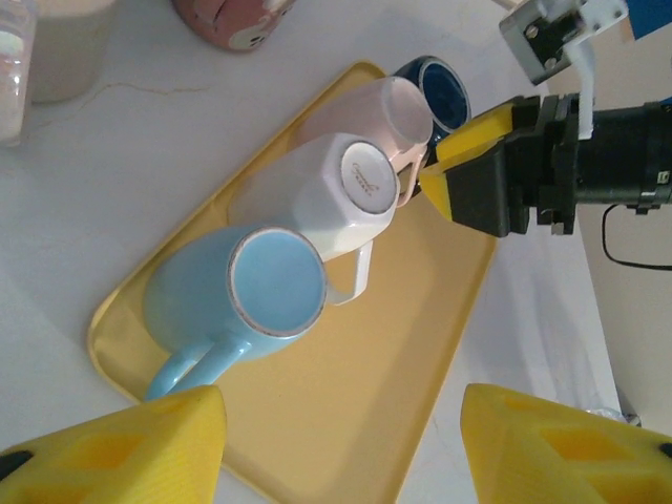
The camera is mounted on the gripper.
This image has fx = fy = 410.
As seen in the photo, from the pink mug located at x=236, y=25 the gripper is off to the right.
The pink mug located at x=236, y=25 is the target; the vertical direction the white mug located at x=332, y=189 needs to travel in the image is up.
